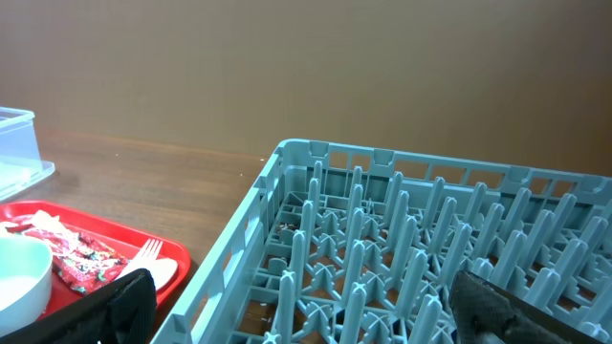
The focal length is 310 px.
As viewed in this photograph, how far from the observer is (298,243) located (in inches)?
12.17

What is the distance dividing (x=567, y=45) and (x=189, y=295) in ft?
2.06

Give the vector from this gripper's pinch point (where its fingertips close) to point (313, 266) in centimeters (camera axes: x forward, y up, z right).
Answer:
(26.6, -7.6, 1.2)

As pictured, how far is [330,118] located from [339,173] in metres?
0.16

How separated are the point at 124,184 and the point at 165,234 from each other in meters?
0.17

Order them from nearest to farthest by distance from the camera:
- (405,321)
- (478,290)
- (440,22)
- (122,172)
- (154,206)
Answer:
(478,290), (405,321), (154,206), (440,22), (122,172)

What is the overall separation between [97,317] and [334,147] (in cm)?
40.7

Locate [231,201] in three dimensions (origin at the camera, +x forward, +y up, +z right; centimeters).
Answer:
(48.9, -4.7, -11.2)

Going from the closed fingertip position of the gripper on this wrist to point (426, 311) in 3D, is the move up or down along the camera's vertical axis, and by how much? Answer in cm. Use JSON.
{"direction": "down", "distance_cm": 7.4}

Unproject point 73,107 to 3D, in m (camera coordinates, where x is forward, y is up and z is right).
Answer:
(0.686, 0.142, -0.514)

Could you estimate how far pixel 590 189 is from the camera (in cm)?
41.9

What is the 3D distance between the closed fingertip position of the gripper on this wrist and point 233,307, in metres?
0.20

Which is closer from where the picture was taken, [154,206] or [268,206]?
[268,206]

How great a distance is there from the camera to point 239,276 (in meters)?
0.28

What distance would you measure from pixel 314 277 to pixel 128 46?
578 mm

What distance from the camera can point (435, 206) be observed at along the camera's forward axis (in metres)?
0.43

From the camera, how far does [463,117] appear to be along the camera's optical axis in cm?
55.3

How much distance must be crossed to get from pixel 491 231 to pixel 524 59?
0.31 metres

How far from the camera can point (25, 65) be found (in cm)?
66.3

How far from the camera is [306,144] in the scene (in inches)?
18.24

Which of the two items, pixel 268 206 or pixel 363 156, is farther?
pixel 363 156

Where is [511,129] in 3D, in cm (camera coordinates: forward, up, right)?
(54.7, 7.4, 37.1)

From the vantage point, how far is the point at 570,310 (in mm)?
329

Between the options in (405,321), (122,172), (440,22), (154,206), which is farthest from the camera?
(122,172)

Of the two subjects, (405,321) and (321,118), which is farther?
(321,118)

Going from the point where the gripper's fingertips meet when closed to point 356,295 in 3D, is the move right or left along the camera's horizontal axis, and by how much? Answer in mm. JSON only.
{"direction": "right", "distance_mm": 39}

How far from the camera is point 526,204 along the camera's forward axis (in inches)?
16.05
